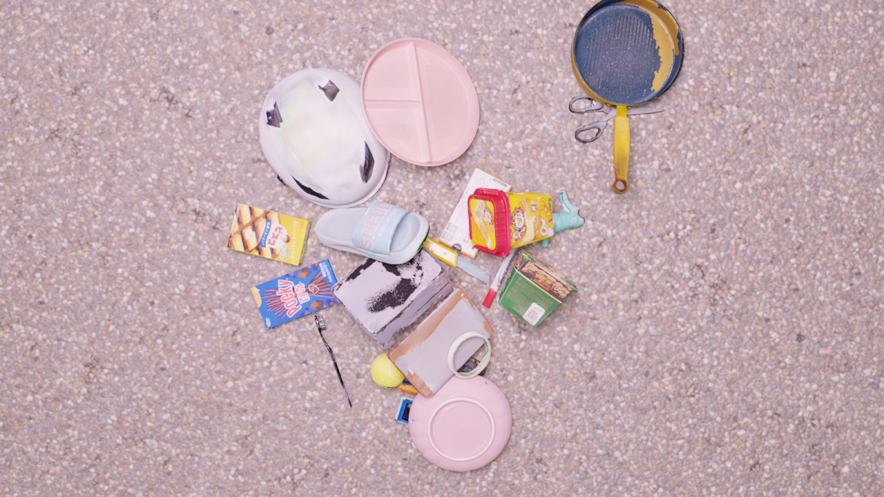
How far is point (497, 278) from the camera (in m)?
1.17
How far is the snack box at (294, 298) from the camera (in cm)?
118.9
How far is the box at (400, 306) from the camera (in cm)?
111.3
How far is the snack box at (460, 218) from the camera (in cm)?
116.9
